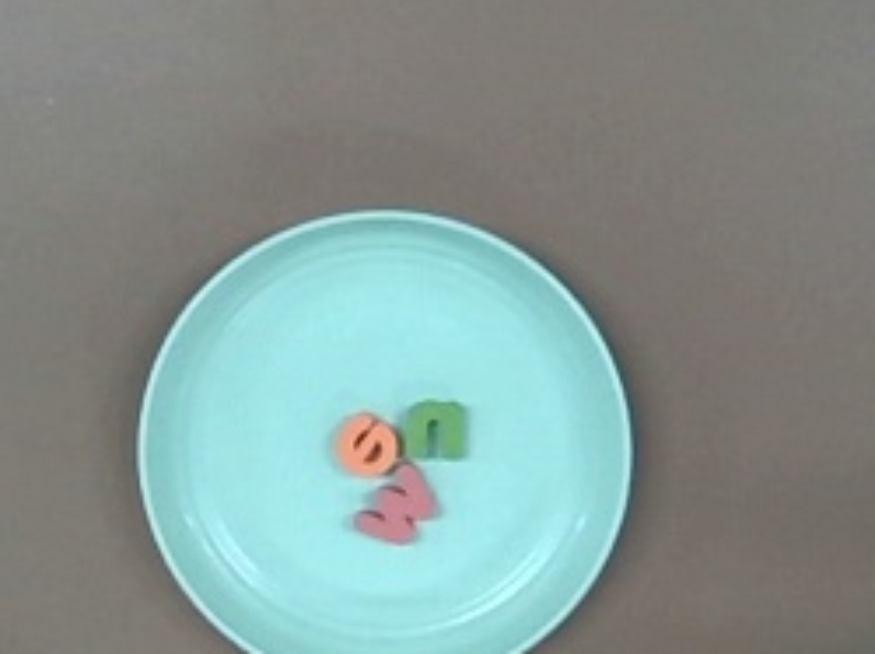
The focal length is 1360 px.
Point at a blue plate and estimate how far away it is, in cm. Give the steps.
Location: (351, 316)
Edge pixels: (141, 451), (631, 451)
Size in the image = 631 - 141 = 490 px
Real size ≈ 19.9 cm
Depth = focal length · real size / size in the image = 1360 · 19.9 / 490 = 55.2 cm
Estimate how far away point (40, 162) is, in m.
0.558
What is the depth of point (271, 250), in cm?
53.6
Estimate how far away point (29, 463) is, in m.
0.578
